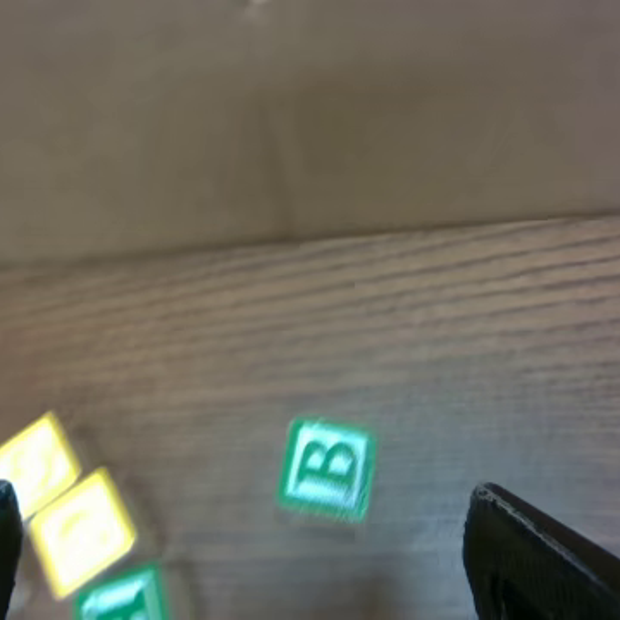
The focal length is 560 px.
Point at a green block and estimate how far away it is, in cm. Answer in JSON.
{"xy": [331, 448], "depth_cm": 18.6}
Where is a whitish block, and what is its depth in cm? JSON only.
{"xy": [35, 462], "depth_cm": 20.6}
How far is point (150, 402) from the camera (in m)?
0.242
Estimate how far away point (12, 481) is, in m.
0.204
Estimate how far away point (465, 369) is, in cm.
22.2
